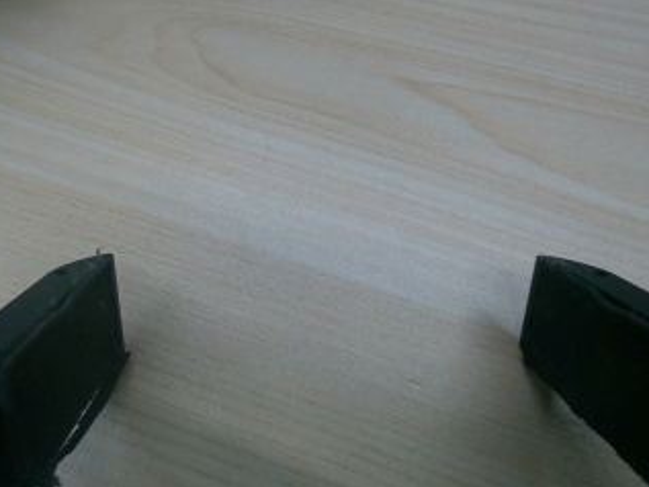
the spot at pixel column 336, row 424 distance to camera:
92 millimetres
larger camera distance the spot at pixel column 430, row 91 or the spot at pixel column 514, row 342:
The spot at pixel column 430, row 91
est. distance the spot at pixel column 193, row 41 to the spot at pixel column 430, row 91:
78 millimetres
extra camera distance the spot at pixel column 62, row 27 compared to the spot at pixel column 312, row 393:
48 millimetres
the spot at pixel column 193, row 41 range from camera:
143 millimetres
the spot at pixel column 109, row 78 camera range:
133 millimetres
d(the spot at pixel column 336, row 424, the spot at pixel column 109, row 78):
120 millimetres
